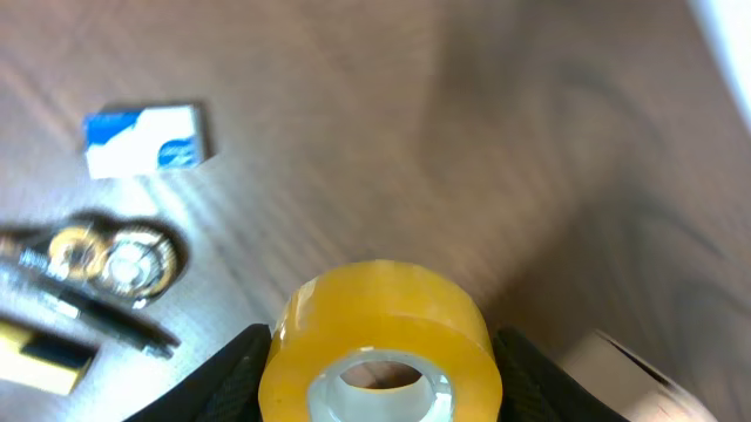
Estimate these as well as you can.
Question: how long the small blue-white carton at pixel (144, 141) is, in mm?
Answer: 56 millimetres

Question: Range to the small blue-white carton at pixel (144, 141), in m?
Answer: 0.197 metres

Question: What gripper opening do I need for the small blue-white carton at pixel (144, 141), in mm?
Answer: 33 millimetres

